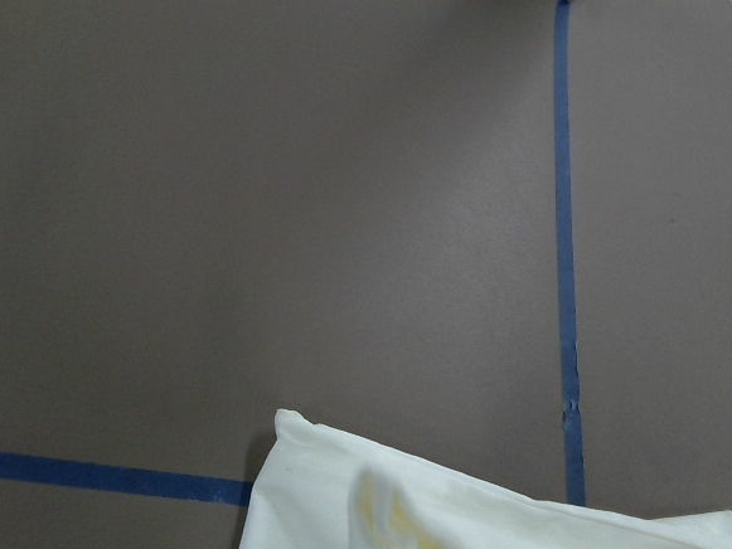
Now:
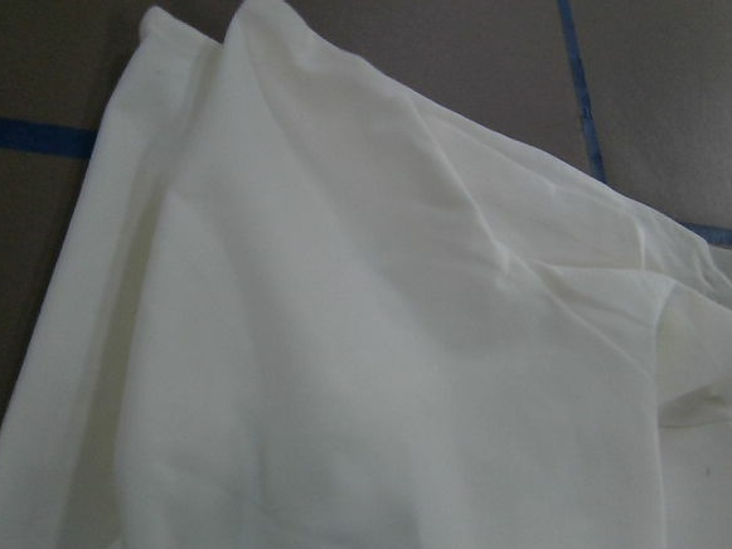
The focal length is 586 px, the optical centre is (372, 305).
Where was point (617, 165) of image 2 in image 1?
[604, 466]
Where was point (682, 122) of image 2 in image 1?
[713, 408]
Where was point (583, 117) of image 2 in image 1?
[566, 412]
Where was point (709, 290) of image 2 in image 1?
out of view
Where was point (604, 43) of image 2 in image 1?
[613, 323]
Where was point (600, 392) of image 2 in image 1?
out of view
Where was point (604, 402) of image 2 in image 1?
out of view
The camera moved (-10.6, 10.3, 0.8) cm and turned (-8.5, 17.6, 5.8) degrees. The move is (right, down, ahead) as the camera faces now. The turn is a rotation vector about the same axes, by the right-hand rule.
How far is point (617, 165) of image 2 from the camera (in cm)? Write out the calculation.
Match in image 1: (604, 466)
Lens distortion: small
With the camera's turn undone = (604, 466) rotated by (8.5, -17.6, -5.8) degrees = (419, 354)
Shift in x = 419 - 617 = -198 px
Pixels from centre = 419 - 372 = 47 px
Depth = (focal length * move right - pixels from centre * move ahead) / shift = (586 * (-10.6) - 47 * 0.8) / (-198) = (-6211.6 - 37.6) / (-198) = -6249.2 / (-198) = 31.6 cm
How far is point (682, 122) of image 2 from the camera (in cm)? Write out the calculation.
Match in image 1: (713, 408)
Lens distortion: small
With the camera's turn undone = (713, 408) rotated by (8.5, -17.6, -5.8) degrees = (504, 291)
Shift in x = 504 - 682 = -178 px
Pixels from centre = 504 - 372 = 132 px
Depth = (focal length * move right - pixels from centre * move ahead) / shift = (586 * (-10.6) - 132 * 0.8) / (-178) = (-6211.6 - 105.6) / (-178) = -6317.2 / (-178) = 35.5 cm
